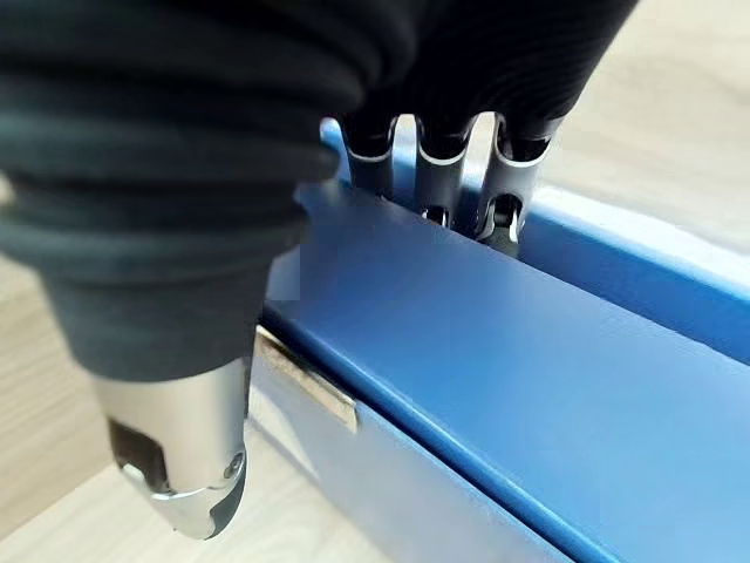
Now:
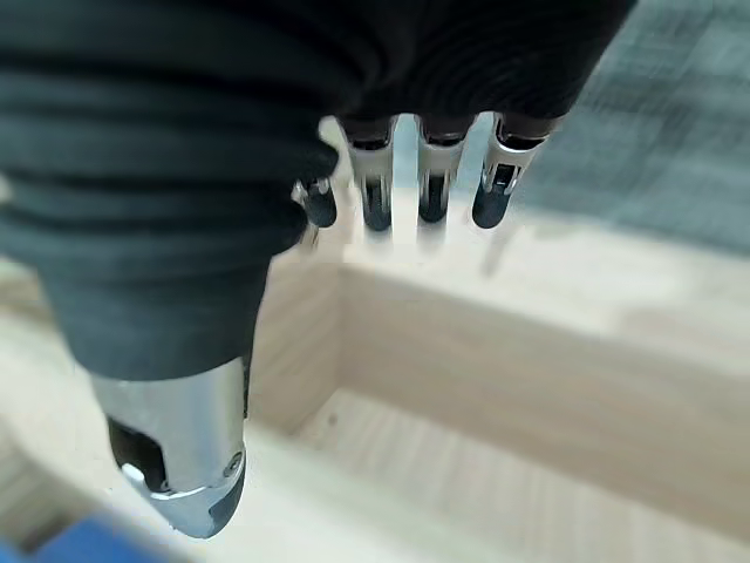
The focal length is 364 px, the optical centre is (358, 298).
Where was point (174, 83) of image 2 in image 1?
on the gripper
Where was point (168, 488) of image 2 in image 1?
on the gripper
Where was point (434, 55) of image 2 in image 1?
on the gripper
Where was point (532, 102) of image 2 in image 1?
on the gripper
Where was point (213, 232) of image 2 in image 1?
on the gripper
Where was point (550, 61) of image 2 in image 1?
on the gripper
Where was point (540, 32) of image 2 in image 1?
on the gripper
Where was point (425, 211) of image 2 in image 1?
moved
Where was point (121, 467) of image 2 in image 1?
on the gripper
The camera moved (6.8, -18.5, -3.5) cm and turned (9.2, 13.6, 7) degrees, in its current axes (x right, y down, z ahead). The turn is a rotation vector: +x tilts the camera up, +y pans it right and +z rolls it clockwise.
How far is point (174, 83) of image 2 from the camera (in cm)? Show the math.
Match in image 1: it moves with the camera, so can't triangulate
Depth by eye ≈ 4.2 cm
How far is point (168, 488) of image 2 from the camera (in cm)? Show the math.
Match in image 1: it moves with the camera, so can't triangulate
Depth by eye ≈ 7.5 cm
